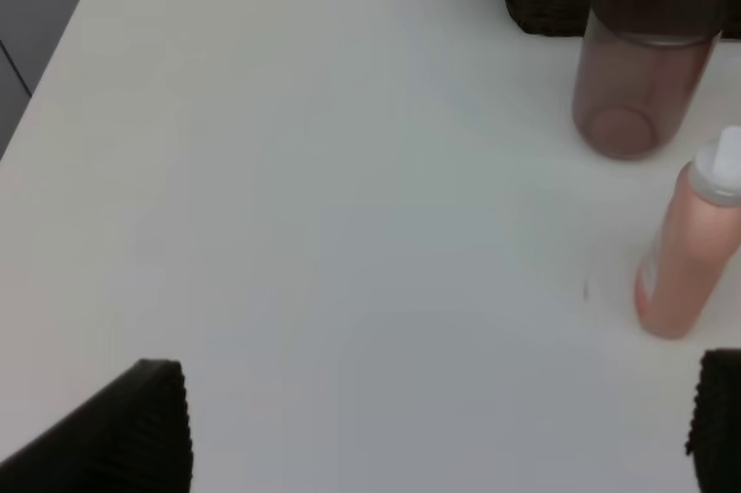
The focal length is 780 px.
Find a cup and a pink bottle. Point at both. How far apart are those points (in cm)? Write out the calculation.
Cup: pixel (657, 13), depth ≈ 40.0 cm
Pink bottle: pixel (709, 215), depth ≈ 32.9 cm
Gap in the image plane ≈ 10.0 cm
Depth gap = 40.0 − 32.9 = 7.1 cm
Straight-line distance = √(gap in the image plane² + depth gap²) = √(10.0² + 7.1²) = 12.3 cm
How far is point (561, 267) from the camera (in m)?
0.428
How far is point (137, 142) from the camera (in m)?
0.484
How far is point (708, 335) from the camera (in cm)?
40.3
